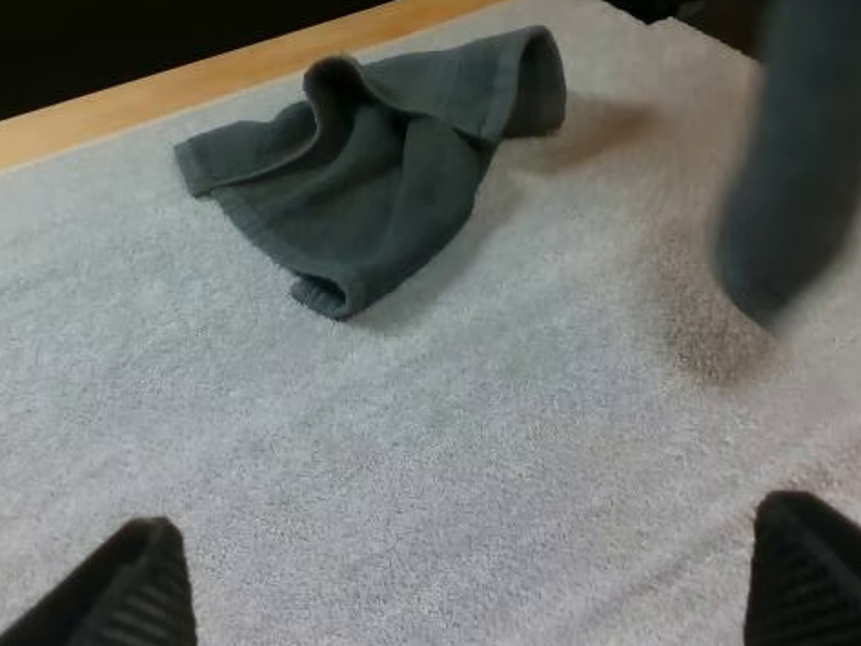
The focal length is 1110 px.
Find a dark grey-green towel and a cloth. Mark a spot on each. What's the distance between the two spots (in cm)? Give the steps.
Dark grey-green towel: pixel (352, 188), depth ≈ 65.4 cm
Cloth: pixel (461, 506), depth ≈ 49.3 cm
Offset across the image ≈ 17.0 cm
Depth offset = 65.4 − 49.3 = 16.1 cm
Straight-line distance = √(offset across the image² + depth offset²) = √(17.0² + 16.1²) = 23.4 cm
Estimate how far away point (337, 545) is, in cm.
47.7
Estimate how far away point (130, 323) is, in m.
0.573
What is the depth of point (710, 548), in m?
0.480
